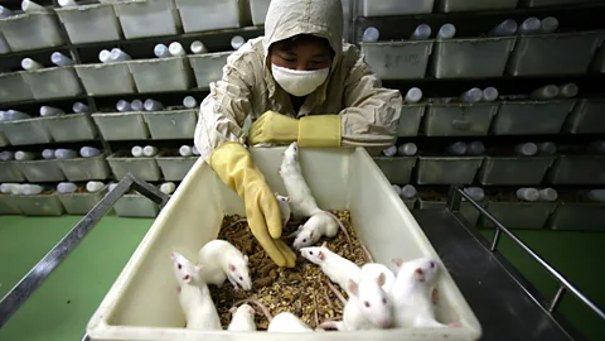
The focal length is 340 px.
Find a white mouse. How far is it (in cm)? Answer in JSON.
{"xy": [194, 296], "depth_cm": 62.1}
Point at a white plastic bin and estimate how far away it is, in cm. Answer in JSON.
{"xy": [470, 57], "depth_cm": 128.6}
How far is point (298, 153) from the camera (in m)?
0.816
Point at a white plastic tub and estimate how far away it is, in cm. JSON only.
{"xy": [161, 75], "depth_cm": 146.3}
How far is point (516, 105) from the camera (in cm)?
134.7
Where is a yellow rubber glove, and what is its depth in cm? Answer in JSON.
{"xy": [253, 200], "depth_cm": 69.7}
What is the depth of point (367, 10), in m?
1.253
